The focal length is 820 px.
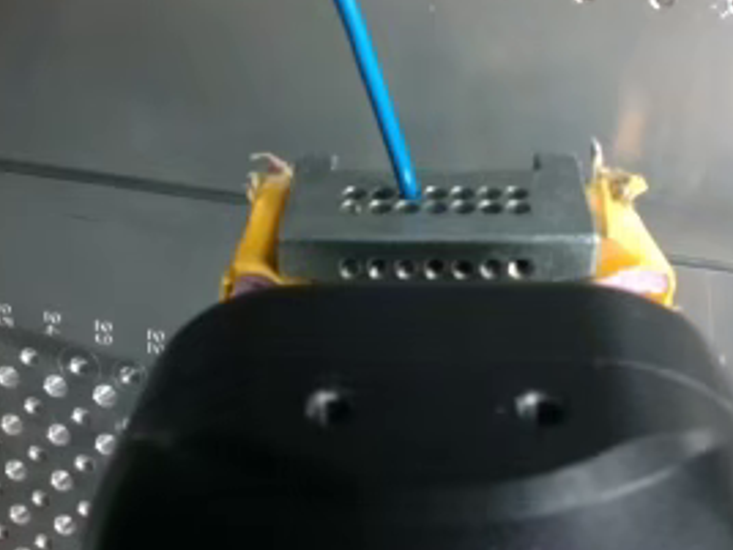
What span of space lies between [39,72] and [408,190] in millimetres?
186

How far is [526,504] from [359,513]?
14mm

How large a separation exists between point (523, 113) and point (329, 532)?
0.600 ft

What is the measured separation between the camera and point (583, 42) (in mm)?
220

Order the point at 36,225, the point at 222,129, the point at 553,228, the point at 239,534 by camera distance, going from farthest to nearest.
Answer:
the point at 36,225 → the point at 222,129 → the point at 553,228 → the point at 239,534

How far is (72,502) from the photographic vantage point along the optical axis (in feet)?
1.061

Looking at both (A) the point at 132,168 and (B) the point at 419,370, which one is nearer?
(B) the point at 419,370

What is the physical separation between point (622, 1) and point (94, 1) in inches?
6.20

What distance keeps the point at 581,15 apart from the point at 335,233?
0.429ft

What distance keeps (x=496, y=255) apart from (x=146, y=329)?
7.66 inches

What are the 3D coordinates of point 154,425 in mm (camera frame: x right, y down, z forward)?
(-20, 14, 78)

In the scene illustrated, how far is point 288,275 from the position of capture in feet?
0.412

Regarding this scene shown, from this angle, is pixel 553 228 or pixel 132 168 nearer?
pixel 553 228

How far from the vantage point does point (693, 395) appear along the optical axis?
7.7 cm

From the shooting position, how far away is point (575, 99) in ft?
0.738

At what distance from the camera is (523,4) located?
0.221m

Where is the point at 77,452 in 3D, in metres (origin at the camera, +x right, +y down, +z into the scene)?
(-0.108, 0.067, 0.315)

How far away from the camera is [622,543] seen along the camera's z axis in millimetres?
66

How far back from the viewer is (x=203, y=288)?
278mm

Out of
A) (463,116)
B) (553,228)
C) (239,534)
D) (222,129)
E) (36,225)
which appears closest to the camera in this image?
(239,534)

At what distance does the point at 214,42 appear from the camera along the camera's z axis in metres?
0.250

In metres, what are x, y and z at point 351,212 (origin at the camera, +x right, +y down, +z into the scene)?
(-0.002, -0.010, 0.127)

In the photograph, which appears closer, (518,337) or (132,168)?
(518,337)
